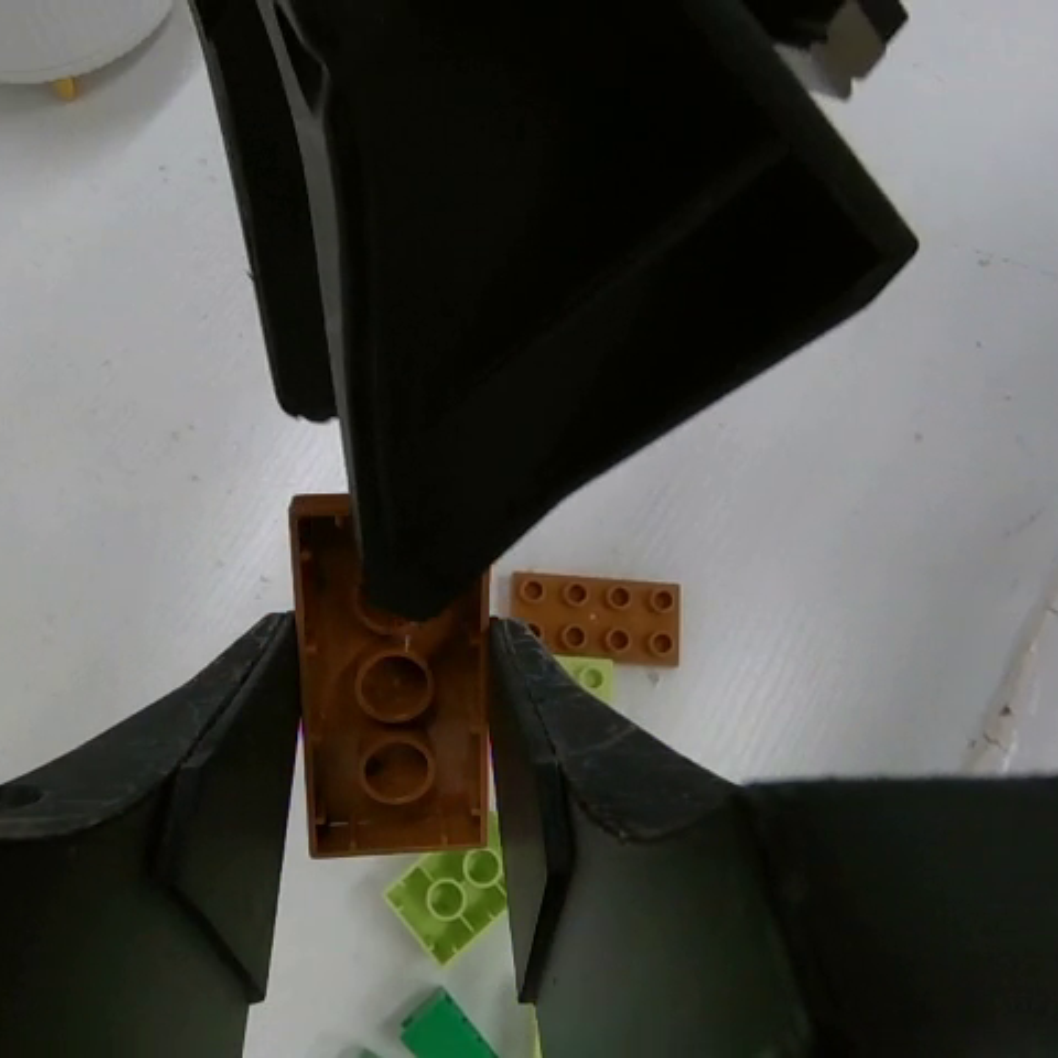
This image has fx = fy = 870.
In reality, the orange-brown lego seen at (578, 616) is 2.9cm wide.
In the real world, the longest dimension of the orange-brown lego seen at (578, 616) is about 6.2cm.
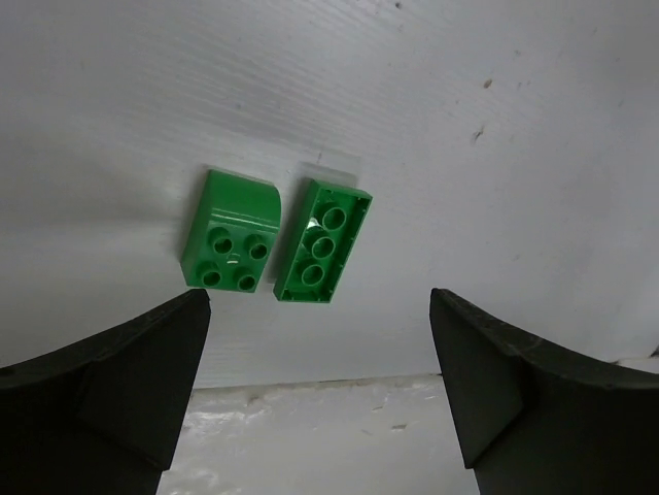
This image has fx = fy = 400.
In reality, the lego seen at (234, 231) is 3.4cm wide.
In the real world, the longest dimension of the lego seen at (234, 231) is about 5.0cm.
